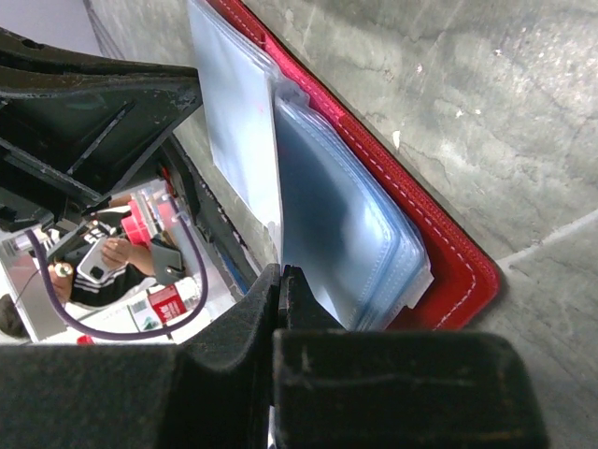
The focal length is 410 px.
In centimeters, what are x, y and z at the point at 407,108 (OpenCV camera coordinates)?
(2.4, -2.6, 9.0)

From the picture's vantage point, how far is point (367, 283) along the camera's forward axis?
11.0cm

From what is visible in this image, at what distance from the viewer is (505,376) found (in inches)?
1.23

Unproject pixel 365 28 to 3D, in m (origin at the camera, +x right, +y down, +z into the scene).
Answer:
(0.015, -0.045, 0.092)

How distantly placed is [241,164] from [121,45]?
0.358 metres

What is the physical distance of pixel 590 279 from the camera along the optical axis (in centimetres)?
6.7

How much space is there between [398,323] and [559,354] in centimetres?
4.3

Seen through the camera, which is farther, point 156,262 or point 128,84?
point 156,262

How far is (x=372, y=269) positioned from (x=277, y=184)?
0.049 metres

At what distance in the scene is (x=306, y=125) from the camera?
11.6 centimetres

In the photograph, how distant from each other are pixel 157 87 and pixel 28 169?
0.073 meters

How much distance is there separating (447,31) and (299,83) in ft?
0.183

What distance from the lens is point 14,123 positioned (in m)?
0.184

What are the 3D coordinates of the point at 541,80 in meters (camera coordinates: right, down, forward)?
(0.037, -0.022, 0.062)

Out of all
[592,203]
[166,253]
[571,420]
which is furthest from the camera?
[166,253]

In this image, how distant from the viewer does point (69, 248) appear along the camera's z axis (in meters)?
1.391

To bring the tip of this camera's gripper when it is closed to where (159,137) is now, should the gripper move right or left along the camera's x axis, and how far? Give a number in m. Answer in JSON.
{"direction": "left", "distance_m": 0.069}

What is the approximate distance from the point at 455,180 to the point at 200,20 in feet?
0.399

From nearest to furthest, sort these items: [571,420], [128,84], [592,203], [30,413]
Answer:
[30,413] → [592,203] → [571,420] → [128,84]

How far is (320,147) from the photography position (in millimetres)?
112

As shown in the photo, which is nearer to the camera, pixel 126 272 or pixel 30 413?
pixel 30 413

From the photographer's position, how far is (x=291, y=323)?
88 mm

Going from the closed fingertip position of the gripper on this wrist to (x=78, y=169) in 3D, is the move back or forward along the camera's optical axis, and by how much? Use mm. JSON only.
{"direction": "forward", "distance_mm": 56}

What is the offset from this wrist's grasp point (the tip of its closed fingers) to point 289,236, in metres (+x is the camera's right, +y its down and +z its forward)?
(0.001, -0.014, 0.001)

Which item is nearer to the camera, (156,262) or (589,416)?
(589,416)

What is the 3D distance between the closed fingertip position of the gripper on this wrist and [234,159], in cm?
6.3

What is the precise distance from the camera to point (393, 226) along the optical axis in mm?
96
